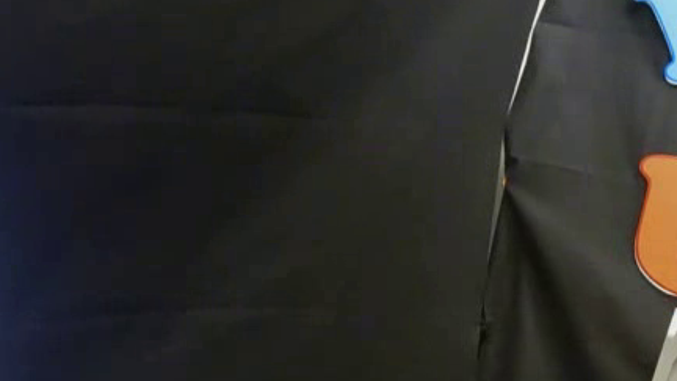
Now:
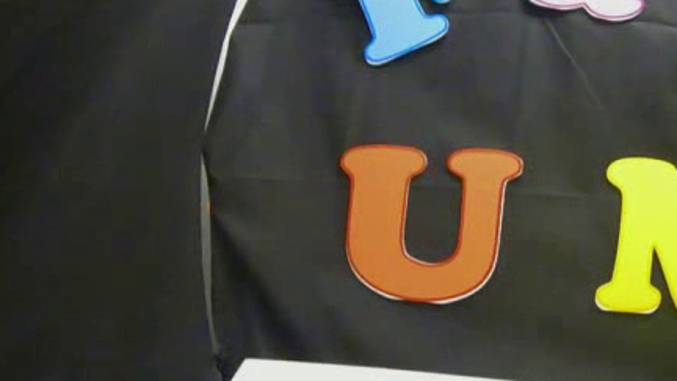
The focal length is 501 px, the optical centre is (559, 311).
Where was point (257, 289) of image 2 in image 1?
[540, 267]
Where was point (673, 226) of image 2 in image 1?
out of view
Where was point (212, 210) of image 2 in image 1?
[507, 187]
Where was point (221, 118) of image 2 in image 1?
[524, 104]
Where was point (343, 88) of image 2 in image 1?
[643, 99]
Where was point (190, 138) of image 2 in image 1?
[494, 117]
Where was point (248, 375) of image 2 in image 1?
out of view
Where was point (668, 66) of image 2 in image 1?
out of view
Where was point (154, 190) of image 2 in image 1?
[457, 157]
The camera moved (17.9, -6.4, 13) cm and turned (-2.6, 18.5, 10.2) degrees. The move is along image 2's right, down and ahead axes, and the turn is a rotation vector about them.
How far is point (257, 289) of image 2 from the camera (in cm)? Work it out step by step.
Same point in image 1: (540, 267)
Lens distortion: too large to triangulate
Depth by eye ≈ 81.2 cm
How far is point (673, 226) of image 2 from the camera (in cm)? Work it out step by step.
Same point in image 1: out of view, so can't triangulate
Depth by eye ≈ 81.7 cm
